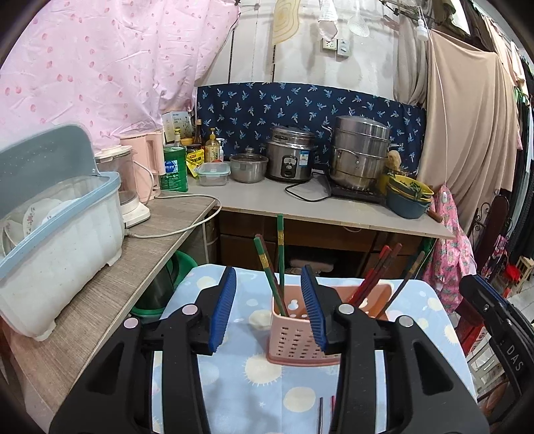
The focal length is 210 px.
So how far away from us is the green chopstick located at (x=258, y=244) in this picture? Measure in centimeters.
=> 24.1 centimeters.
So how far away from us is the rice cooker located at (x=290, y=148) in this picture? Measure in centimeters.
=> 90.4 centimeters.
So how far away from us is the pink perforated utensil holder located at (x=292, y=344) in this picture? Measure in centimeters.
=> 25.3 centimeters.
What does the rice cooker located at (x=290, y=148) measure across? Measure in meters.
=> 0.228 meters.
